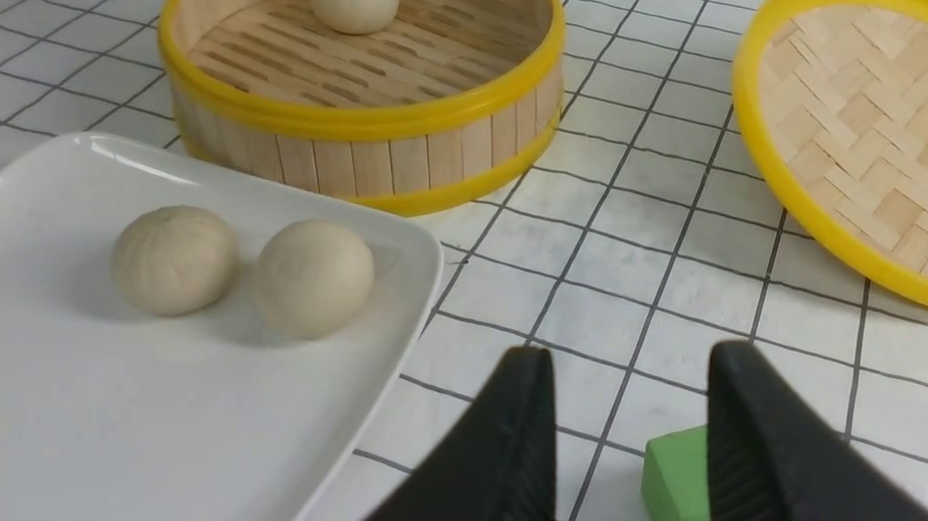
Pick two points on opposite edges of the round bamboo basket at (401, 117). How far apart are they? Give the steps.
Physical span: about 20.2 cm
Edges: (163, 63), (560, 74)
Span in the image = sqrt((560 - 163)^2 + (74 - 63)^2) = 397 px
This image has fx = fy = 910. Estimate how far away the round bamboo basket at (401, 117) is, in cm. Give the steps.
Depth = focal length * physical span / span in the image = 910 * 20.2 / 397 = 46.3 cm
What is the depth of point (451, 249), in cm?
45.9
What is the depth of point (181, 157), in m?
0.466
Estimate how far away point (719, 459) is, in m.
0.108
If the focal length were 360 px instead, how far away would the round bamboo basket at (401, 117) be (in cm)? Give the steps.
Depth = focal length * physical span / span in the image = 360 * 20.2 / 397 = 18.3 cm
